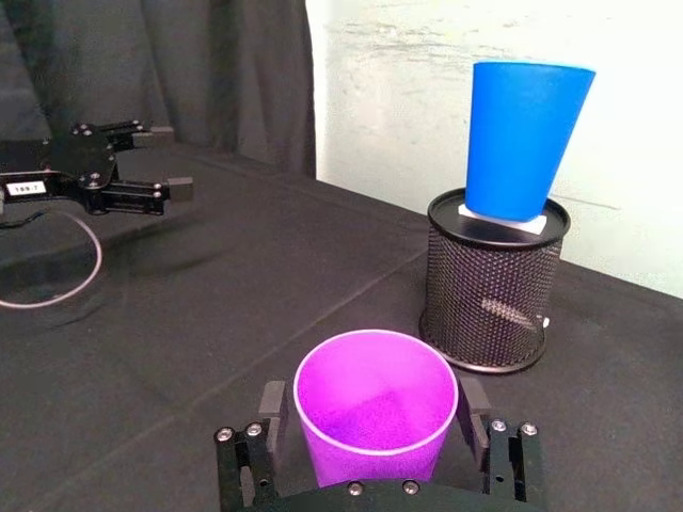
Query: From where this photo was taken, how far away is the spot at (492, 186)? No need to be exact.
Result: 24 cm.
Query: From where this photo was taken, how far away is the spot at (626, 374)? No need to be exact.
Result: 27 cm.
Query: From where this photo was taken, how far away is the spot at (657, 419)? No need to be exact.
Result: 24 cm.
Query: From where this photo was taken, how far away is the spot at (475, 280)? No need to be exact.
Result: 24 cm.
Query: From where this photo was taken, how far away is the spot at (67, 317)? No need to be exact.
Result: 33 cm.
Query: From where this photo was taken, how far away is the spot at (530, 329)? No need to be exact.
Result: 27 cm.
